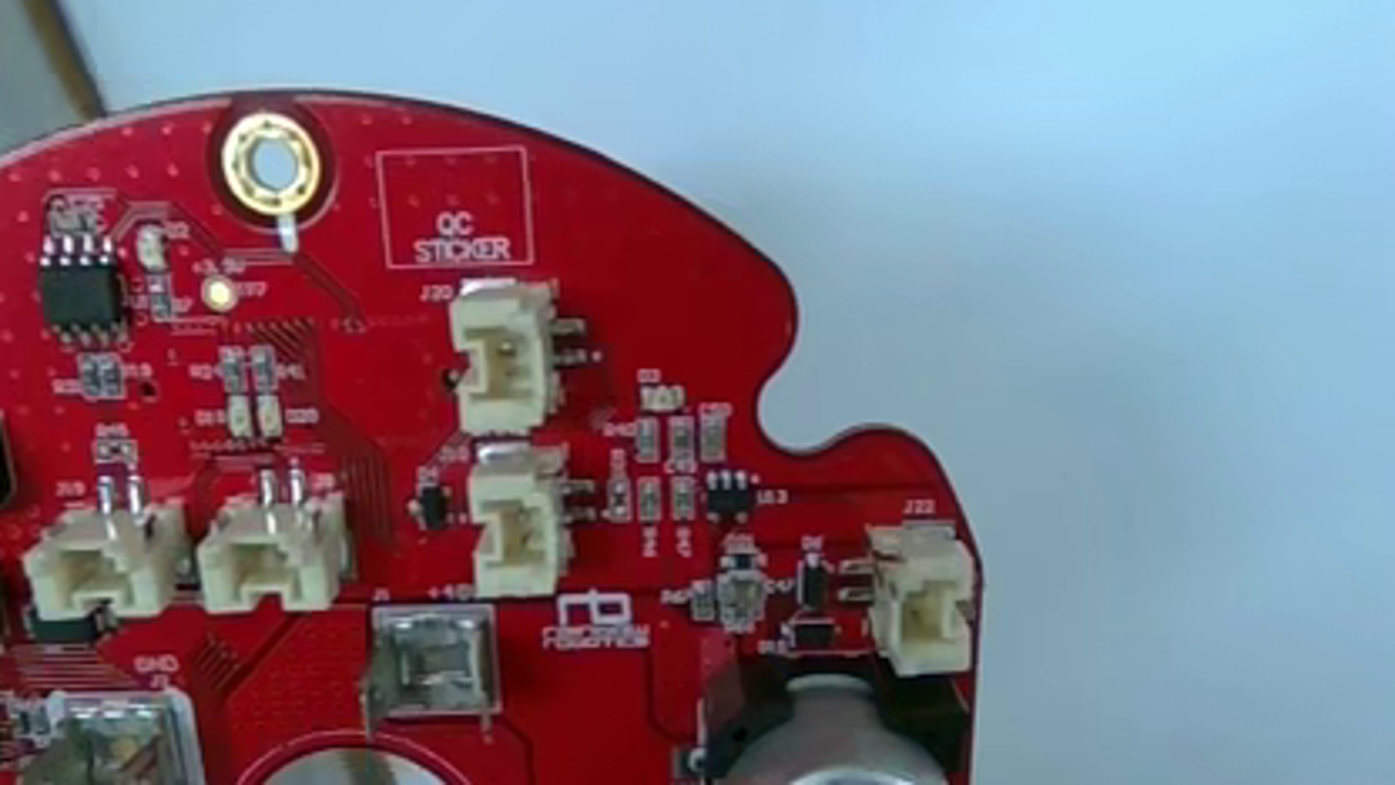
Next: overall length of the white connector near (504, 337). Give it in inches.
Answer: 0.4 inches
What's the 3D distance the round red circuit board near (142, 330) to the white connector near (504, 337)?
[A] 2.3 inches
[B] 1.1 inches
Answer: [B] 1.1 inches
